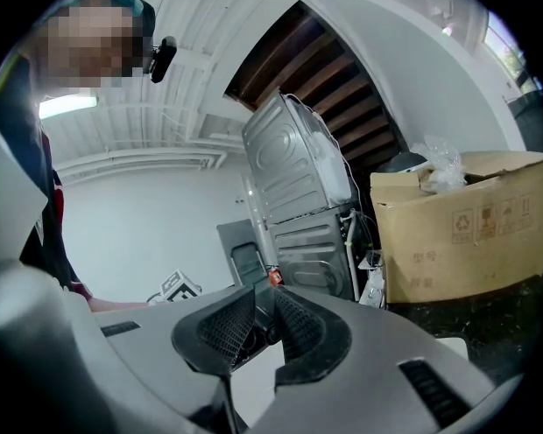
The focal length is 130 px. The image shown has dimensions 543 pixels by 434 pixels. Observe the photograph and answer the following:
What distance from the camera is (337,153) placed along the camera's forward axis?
770 millimetres

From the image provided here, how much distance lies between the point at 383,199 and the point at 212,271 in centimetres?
215.5

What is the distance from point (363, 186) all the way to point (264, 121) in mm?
1844

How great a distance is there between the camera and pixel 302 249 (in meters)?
0.759

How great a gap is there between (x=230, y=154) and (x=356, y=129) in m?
2.299

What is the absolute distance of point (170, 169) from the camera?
72.94 inches

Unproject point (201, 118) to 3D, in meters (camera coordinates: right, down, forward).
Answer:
(-0.864, -1.240, 1.314)

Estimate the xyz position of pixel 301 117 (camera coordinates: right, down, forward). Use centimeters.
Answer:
(18.8, -61.1, 69.4)

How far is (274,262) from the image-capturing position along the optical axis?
251.0cm

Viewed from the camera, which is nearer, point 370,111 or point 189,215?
point 370,111

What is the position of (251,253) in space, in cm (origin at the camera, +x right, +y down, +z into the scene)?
(-33.8, 62.5, 220.8)

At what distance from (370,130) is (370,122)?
117mm

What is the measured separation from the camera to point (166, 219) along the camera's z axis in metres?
1.671

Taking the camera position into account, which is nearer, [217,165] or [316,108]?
[316,108]

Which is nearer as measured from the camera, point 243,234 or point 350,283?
point 350,283

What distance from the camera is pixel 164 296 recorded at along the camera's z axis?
0.204 metres

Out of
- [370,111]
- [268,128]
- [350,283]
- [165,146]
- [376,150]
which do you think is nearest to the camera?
[350,283]

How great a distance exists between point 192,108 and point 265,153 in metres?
1.150

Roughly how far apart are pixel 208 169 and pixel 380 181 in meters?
2.553

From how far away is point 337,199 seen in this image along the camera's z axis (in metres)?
0.646

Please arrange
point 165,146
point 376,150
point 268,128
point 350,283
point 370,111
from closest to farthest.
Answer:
1. point 350,283
2. point 268,128
3. point 370,111
4. point 376,150
5. point 165,146

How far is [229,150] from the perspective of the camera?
6.869 ft

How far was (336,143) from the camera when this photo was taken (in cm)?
85.2
